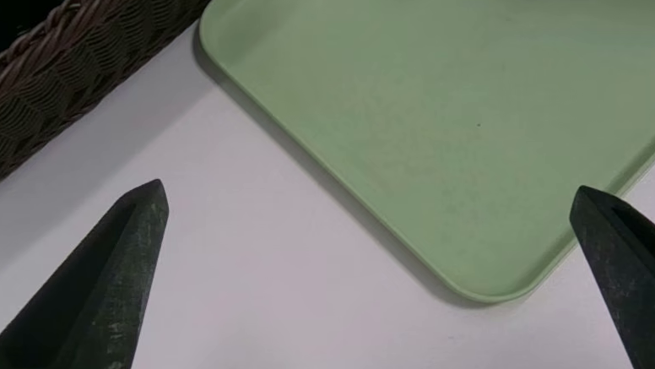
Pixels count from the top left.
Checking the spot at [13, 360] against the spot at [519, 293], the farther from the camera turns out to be the spot at [519, 293].
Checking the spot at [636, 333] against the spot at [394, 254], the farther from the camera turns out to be the spot at [394, 254].
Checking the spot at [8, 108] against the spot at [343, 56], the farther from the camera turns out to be the spot at [343, 56].
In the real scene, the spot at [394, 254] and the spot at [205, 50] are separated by 175 mm, point to point.
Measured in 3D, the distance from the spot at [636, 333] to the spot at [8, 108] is 292 mm.
